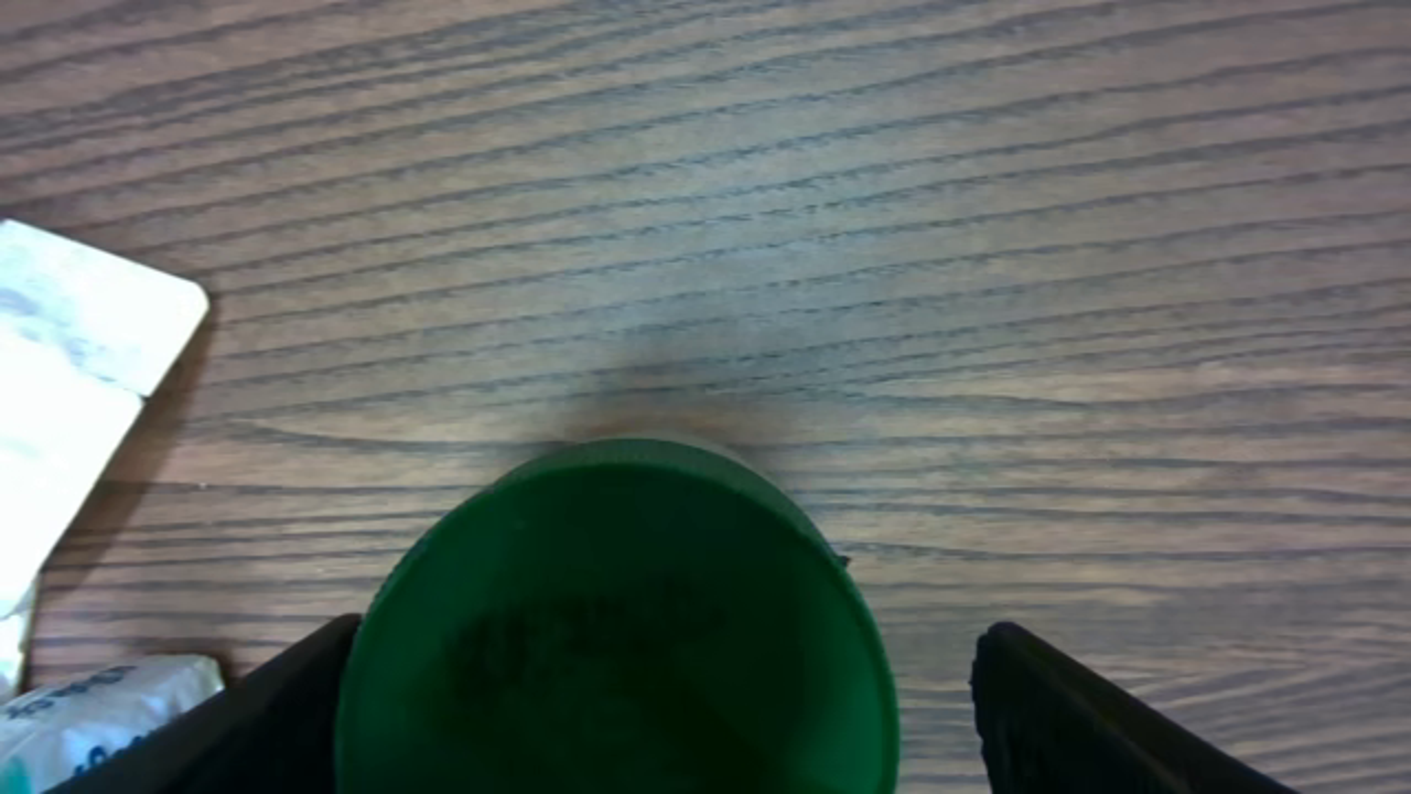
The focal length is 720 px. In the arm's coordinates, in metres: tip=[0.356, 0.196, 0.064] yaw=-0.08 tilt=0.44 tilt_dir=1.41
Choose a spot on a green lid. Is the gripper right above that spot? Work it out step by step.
Green lid: at (620, 642)
Spot straight below the gripper: (698, 656)
Offset right in the image ≈ -0.010 m
Offset up in the image ≈ 0.007 m
Image right, in the arm's axes = (cos(yaw), sin(yaw)) = (cos(-0.08), sin(-0.08)) = (0.997, -0.080)
Image up, in the arm's axes = (-sin(yaw), cos(yaw)) = (0.080, 0.997)
Move = offset right · image right + offset up · image up = -0.010 · (0.997, -0.080) + 0.007 · (0.080, 0.997) = (-0.009, 0.008) m
Goal = tip + move = (0.356, 0.196) + (-0.009, 0.008) = (0.347, 0.204) m
Length of the move = √((-0.009)² + 0.008²) = 0.012 m
Lined up (within 0.02 m)? 0.012 < 0.02, so yes
